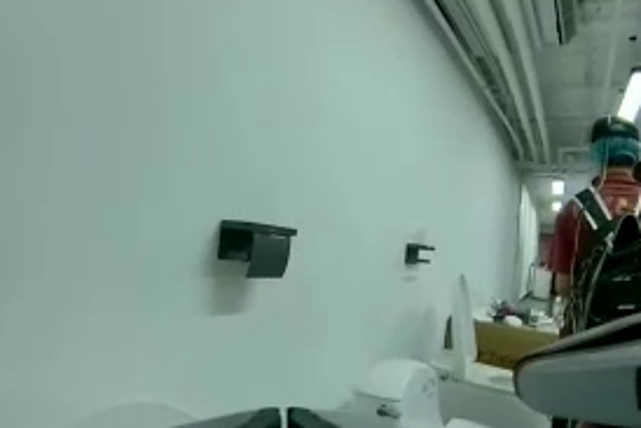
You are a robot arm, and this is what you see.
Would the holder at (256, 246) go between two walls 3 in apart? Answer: No.
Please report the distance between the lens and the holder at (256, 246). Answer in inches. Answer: That's 31.4 in.
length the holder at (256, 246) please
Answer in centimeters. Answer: Somewhere around 18.1 cm.
